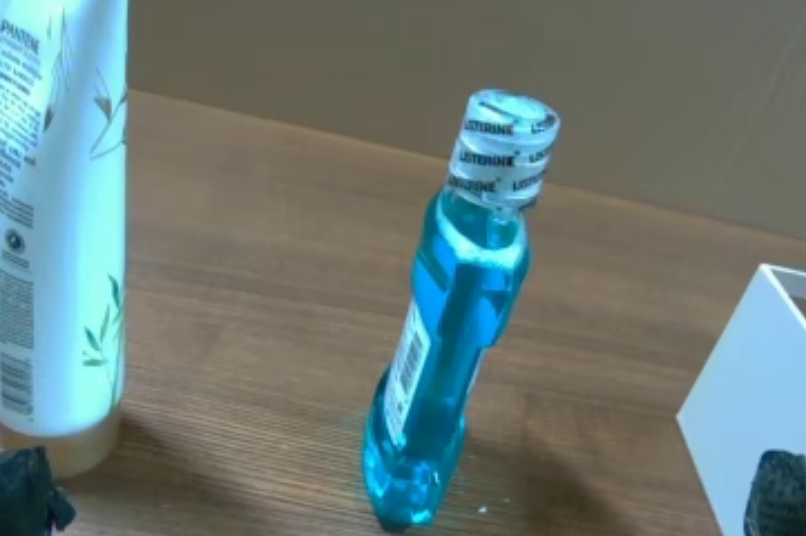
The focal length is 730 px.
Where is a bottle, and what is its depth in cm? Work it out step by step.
Pixel: (474, 251)
Edge pixels: (412, 301), (502, 326)
Size in the image = √((502 - 412)² + (326 - 301)²) = 93 px
True size ≈ 3.3 cm
Distance = focal length · true size / size in the image = 730 · 3.3 / 93 = 25.9 cm
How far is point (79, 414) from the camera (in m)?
0.270
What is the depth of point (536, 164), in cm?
23.8
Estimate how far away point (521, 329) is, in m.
0.437
